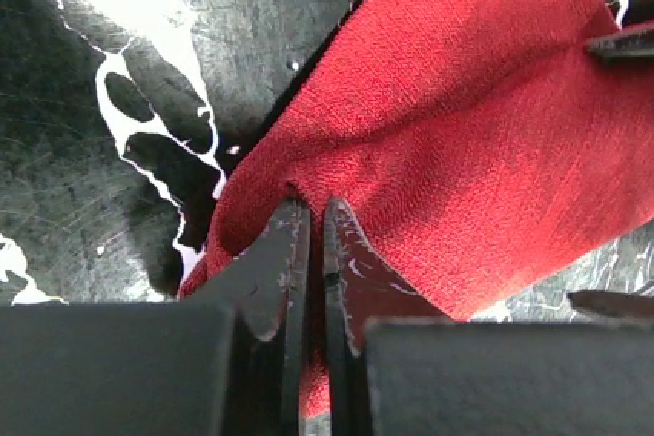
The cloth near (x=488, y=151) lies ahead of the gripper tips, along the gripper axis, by 2 cm.
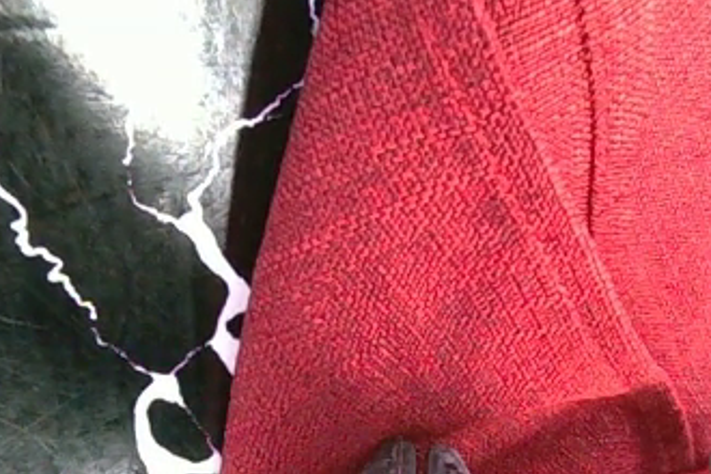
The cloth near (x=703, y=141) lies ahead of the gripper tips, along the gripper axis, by 5 cm.
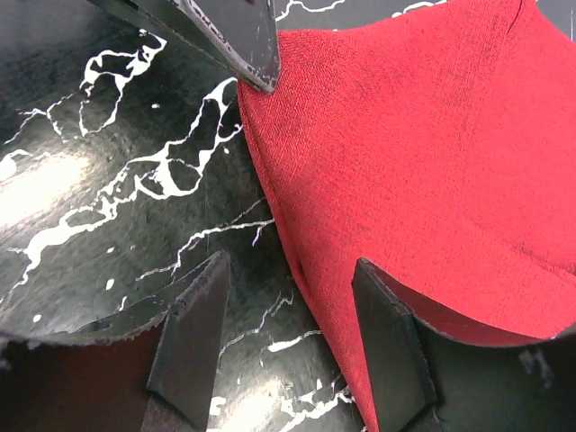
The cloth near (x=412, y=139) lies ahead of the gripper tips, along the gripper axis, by 9 cm.
